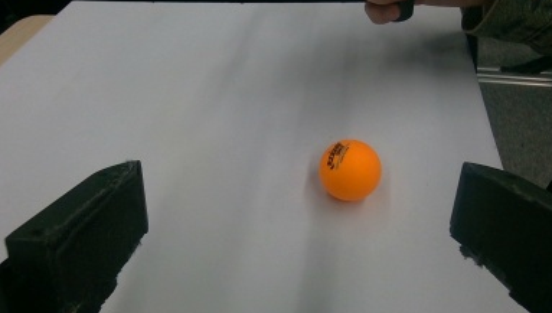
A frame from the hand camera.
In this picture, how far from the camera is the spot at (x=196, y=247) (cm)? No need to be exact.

21 cm

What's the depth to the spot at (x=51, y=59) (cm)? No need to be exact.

35 cm

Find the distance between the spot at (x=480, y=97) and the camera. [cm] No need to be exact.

26 cm

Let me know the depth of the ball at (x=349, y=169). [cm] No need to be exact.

19 cm

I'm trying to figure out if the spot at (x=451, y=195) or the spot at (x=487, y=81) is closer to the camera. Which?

the spot at (x=451, y=195)

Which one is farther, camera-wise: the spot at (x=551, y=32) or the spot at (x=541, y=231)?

the spot at (x=551, y=32)

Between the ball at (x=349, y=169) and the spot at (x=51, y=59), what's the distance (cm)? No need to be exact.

36 cm

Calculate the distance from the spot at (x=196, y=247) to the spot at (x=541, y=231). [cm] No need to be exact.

18 cm

